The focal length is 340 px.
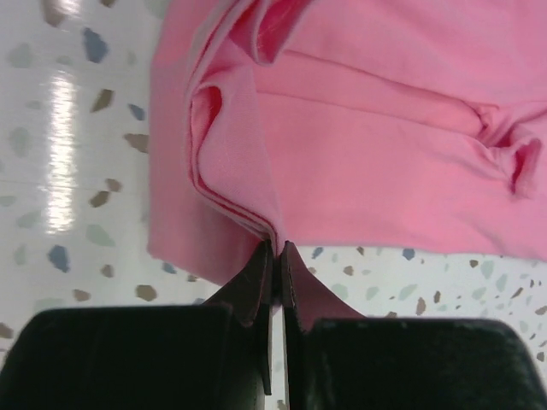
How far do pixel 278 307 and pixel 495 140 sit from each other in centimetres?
26.7

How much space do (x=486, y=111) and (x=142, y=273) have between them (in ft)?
1.005

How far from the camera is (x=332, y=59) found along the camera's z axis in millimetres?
236

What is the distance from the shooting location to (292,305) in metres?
0.081

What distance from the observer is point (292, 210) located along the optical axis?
25.4 cm

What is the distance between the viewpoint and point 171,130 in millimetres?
203

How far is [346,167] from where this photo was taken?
262 mm

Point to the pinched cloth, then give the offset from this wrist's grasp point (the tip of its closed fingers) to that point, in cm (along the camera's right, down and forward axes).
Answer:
(231, 171), offset (-2.0, -3.5, 0.0)

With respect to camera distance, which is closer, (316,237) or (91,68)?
(91,68)

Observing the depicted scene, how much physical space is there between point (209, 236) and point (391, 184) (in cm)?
16.8

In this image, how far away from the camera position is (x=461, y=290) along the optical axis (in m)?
0.349

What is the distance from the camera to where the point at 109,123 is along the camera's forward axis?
0.207m

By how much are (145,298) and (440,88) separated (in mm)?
278

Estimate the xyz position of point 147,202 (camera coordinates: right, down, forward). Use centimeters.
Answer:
(-9.0, -0.5, 22.7)

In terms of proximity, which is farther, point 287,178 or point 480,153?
point 480,153

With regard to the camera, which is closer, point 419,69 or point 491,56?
point 419,69

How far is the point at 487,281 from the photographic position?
358mm

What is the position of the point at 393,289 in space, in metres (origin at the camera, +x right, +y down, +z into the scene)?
(0.108, 0.076, 0.319)
